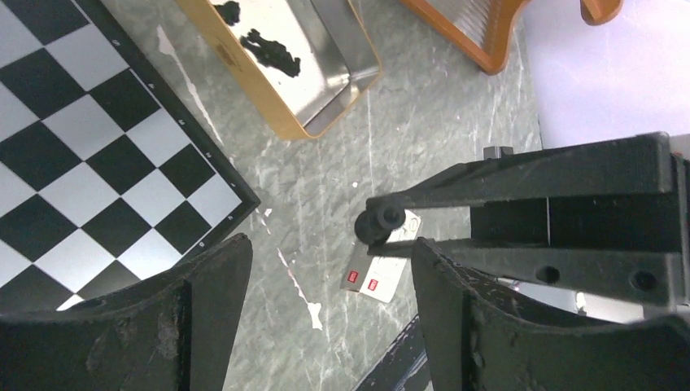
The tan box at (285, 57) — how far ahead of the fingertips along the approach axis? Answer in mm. 222 mm
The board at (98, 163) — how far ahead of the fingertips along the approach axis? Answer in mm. 85 mm
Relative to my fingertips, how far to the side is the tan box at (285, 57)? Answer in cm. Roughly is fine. Left 5 cm
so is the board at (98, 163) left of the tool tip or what Yes
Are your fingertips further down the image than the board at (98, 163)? Yes
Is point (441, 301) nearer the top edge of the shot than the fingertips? No
